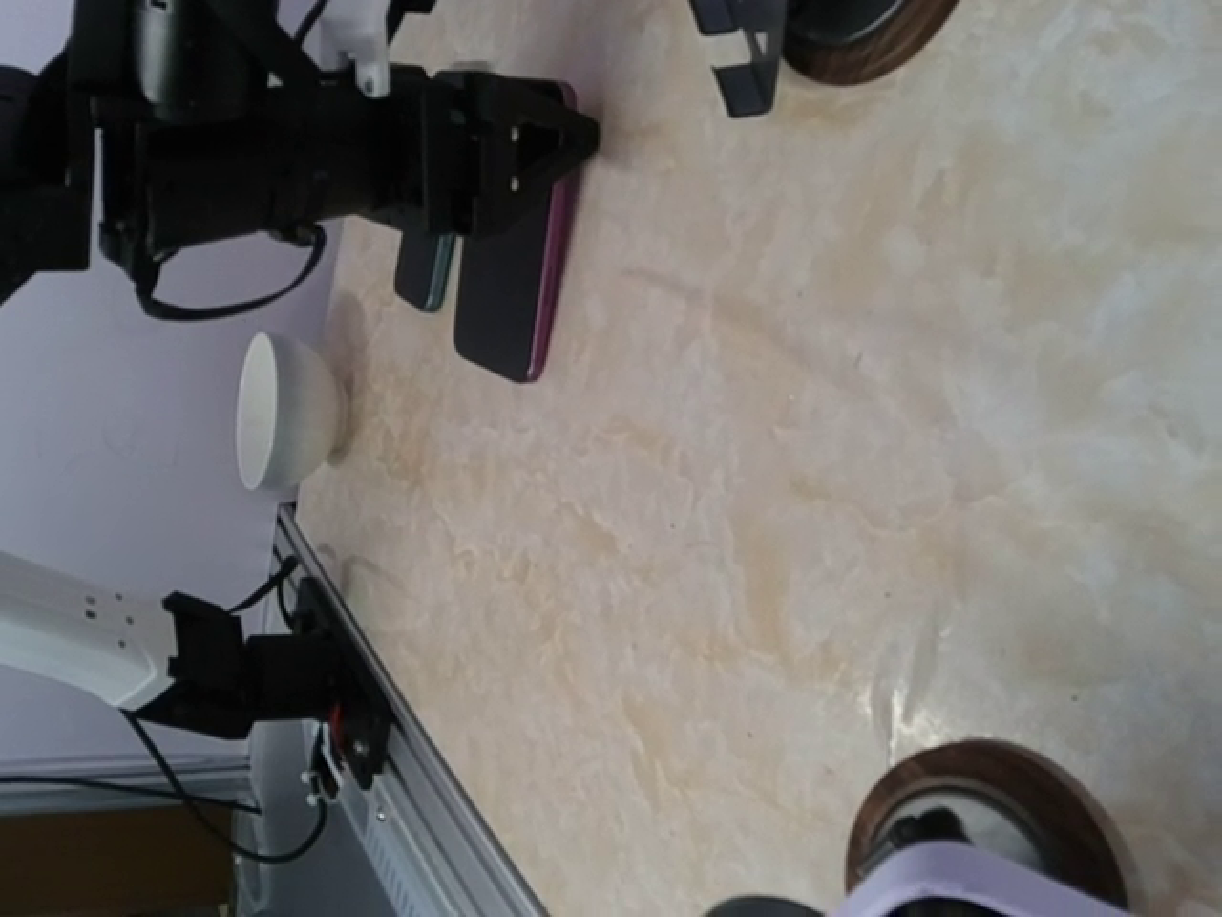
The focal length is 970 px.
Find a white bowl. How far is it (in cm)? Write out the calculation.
Location: (291, 400)
Endpoints: (291, 339), (291, 486)
Size in pixels = 486 - 339 = 147 px
True size: about 10.7 cm
Distance from the camera = focal length * true size / size in pixels = 970 * 10.7 / 147 = 70.6 cm
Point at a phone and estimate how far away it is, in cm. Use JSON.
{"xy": [510, 268], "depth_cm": 47.9}
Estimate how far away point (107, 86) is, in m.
0.301
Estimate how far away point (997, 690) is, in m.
0.255
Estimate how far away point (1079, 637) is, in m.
0.236
